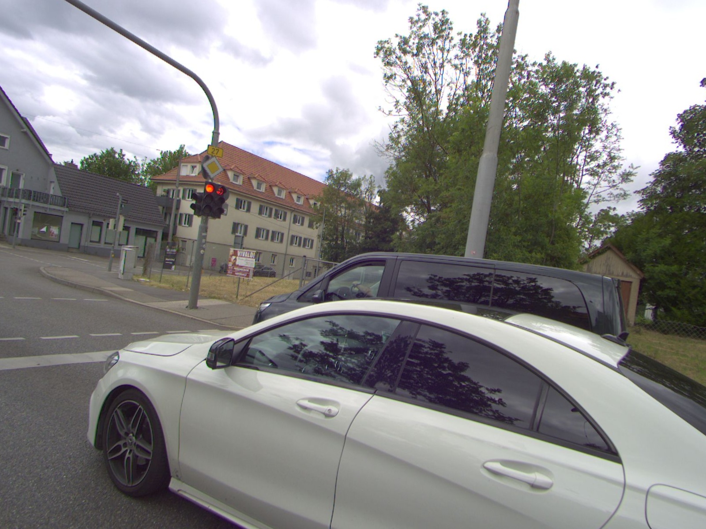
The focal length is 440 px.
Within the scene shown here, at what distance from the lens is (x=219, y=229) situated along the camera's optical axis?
5075 centimetres

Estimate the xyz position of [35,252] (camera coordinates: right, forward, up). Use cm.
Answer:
(-2359, 3335, 85)

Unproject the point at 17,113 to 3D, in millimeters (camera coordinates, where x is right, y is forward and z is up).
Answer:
(-27431, 37040, 11908)

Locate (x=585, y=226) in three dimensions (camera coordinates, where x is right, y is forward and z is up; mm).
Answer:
(9913, 18228, 1565)

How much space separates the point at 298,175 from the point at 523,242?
5937 centimetres

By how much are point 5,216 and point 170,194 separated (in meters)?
17.4

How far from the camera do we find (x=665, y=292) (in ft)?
63.7

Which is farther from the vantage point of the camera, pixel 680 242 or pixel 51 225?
pixel 51 225

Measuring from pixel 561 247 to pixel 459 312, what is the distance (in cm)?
1072

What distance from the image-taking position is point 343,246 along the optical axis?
43400 millimetres

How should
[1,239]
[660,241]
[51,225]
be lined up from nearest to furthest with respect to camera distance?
[660,241] < [1,239] < [51,225]

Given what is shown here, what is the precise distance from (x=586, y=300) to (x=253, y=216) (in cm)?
5346

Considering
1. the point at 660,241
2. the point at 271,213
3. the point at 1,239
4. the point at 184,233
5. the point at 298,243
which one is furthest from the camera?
the point at 298,243

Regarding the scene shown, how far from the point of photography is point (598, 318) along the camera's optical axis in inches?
151

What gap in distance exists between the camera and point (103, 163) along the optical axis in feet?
164

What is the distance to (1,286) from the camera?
11680 millimetres

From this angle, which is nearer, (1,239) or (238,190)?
(1,239)

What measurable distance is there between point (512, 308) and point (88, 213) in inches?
1715

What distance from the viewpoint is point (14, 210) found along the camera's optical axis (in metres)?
32.2

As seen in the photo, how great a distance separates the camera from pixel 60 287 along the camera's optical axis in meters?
13.3

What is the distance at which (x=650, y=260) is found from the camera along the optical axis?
783 inches

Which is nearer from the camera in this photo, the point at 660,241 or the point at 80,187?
the point at 660,241

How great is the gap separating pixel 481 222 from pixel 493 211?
155 centimetres
